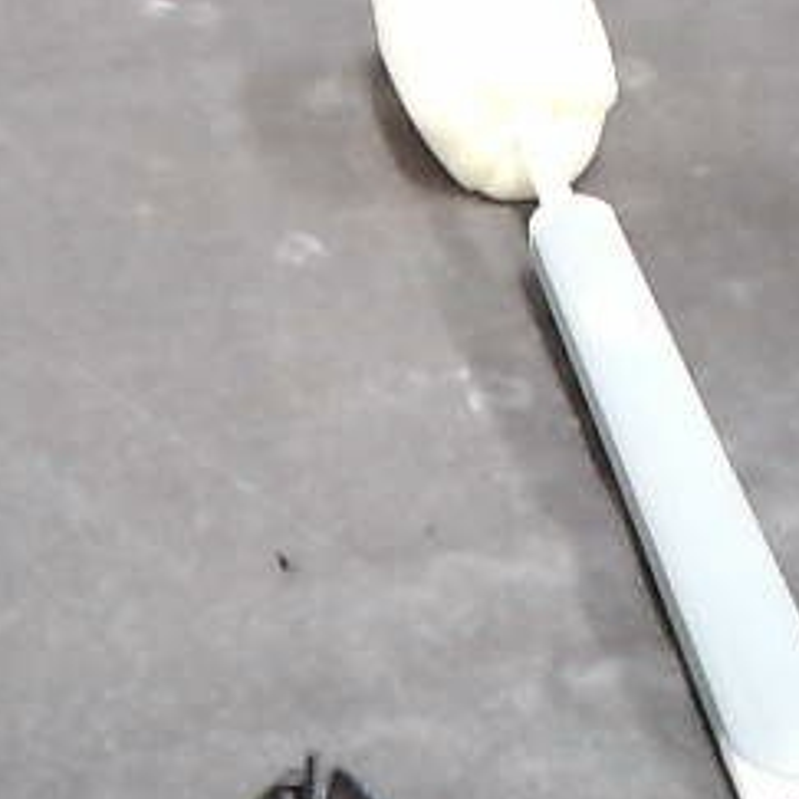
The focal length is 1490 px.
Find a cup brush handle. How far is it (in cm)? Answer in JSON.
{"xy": [790, 751], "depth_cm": 22.6}
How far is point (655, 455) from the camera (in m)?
0.27
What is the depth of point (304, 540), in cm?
28.0
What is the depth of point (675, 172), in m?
0.38
